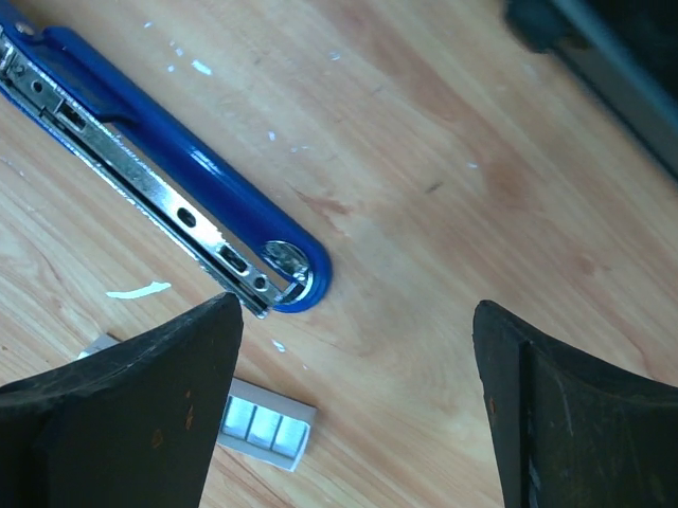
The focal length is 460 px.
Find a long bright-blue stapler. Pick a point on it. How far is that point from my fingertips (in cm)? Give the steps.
Where the fingertips would meet: at (355, 306), depth ≈ 14.9 cm
Long bright-blue stapler: at (46, 68), depth ≈ 16.1 cm
Ahead = object depth − fingertip depth = 16.1 − 14.9 = 1.2 cm
Right of the fingertips ≈ -11.1 cm
Down from the fingertips ≈ -8.3 cm
Distance = √(ahead² + right² + down²) = √(1.2² + (-11.1)² + (-8.3)²) = 13.9 cm
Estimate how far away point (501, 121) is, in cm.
17.5
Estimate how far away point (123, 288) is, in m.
0.213
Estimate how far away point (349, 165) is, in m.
0.186
